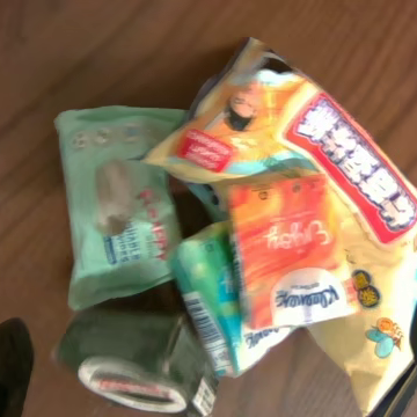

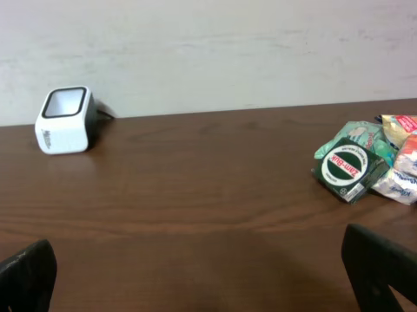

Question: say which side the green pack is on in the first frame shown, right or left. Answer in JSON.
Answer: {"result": "left"}

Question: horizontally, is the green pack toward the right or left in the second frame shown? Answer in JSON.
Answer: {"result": "right"}

